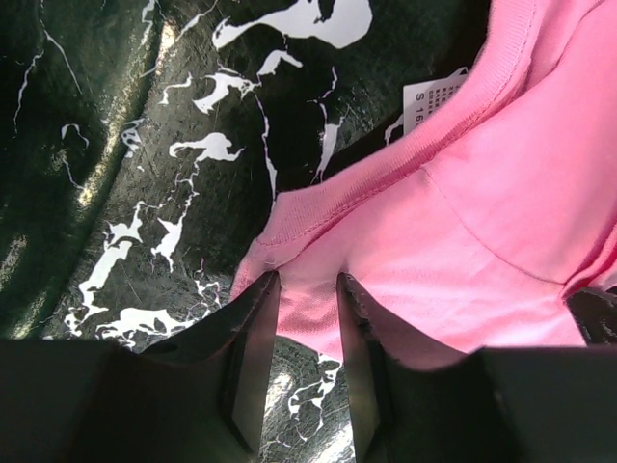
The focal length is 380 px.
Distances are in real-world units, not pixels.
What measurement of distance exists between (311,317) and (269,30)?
0.107 metres

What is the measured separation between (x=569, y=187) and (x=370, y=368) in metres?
0.119

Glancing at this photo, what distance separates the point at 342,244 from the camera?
141mm

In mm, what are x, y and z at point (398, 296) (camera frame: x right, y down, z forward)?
(37, 26, 158)

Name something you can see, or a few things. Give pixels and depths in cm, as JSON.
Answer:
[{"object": "neck label", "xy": [436, 95], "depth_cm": 13.0}]

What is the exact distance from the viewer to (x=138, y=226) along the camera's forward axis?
13.4 cm

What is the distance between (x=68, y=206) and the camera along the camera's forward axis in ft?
0.418

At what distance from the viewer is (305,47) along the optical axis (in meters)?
0.117

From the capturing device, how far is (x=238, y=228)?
0.141 m

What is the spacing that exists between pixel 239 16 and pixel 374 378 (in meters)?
0.106

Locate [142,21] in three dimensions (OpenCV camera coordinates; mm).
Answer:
(-49, -62, 108)

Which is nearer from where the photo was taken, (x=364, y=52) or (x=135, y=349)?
(x=364, y=52)

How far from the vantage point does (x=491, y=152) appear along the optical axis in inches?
5.19

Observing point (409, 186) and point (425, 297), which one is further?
point (425, 297)

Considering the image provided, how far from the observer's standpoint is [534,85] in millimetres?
126

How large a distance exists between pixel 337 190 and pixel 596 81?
0.318ft

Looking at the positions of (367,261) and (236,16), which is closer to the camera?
(236,16)

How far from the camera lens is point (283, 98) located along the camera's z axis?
4.84 inches
